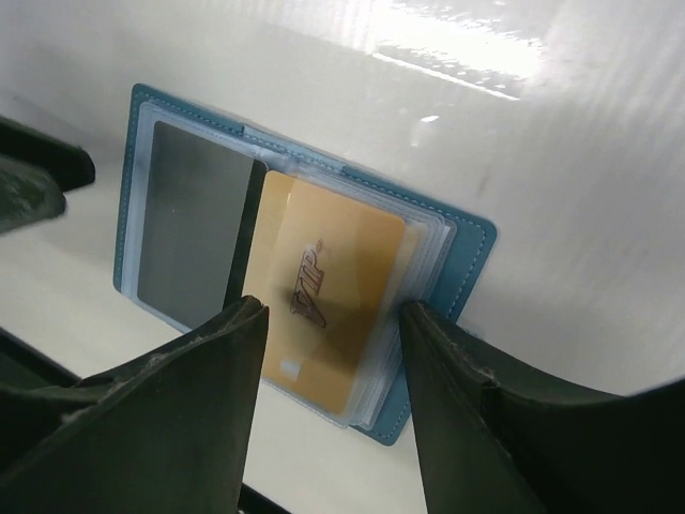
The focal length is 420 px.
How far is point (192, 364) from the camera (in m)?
0.083
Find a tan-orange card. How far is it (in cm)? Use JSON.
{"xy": [324, 246], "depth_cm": 15.3}
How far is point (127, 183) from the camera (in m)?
0.187
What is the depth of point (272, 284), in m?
0.165
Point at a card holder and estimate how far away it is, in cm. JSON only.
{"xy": [165, 115], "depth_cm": 17.0}
